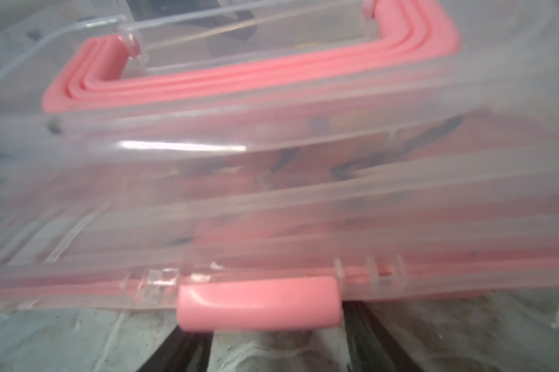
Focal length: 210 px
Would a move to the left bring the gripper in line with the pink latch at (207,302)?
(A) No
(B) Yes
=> (B) Yes
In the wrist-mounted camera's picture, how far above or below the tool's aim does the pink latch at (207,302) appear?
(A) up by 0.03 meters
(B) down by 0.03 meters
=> (A) up by 0.03 meters
